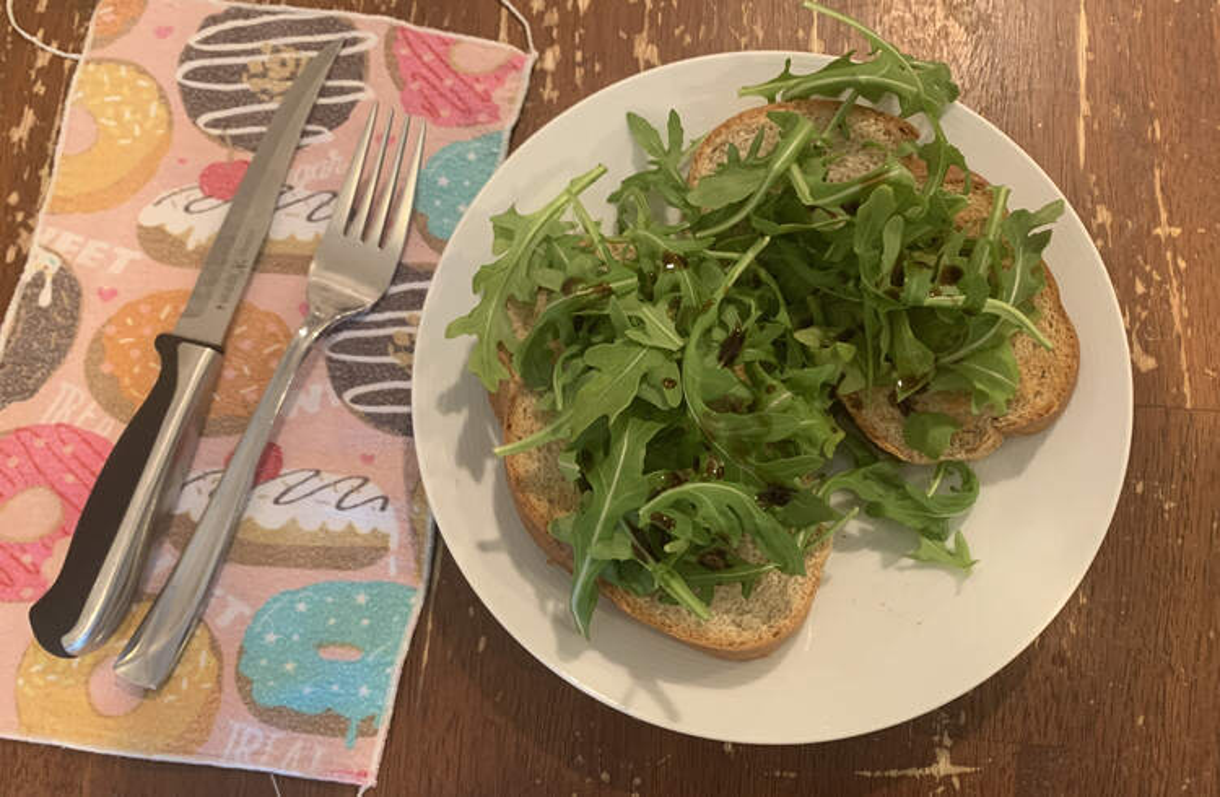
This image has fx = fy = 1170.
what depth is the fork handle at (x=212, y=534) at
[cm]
37.3
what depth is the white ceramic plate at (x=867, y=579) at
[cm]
36.3
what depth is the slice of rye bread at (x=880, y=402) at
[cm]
36.3
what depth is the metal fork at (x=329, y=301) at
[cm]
39.7
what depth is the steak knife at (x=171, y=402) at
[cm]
37.8
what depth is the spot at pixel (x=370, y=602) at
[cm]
38.5
